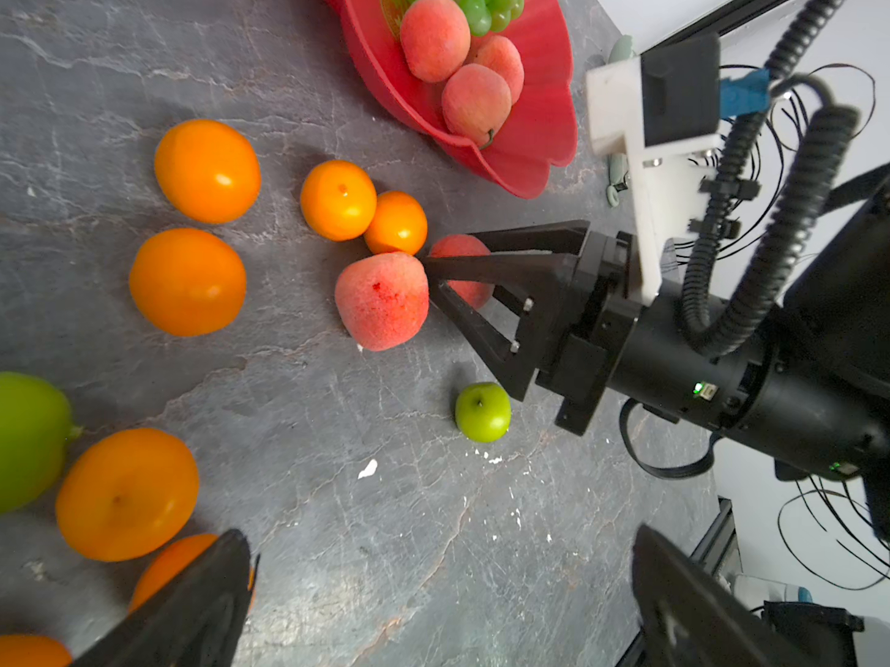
Between the peach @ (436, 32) and the small green fruit @ (481, 404), which one has the shorter length in reality?

small green fruit

With the small green fruit @ (481, 404) as the fixed target, is the peach moved down or up in the image?

down

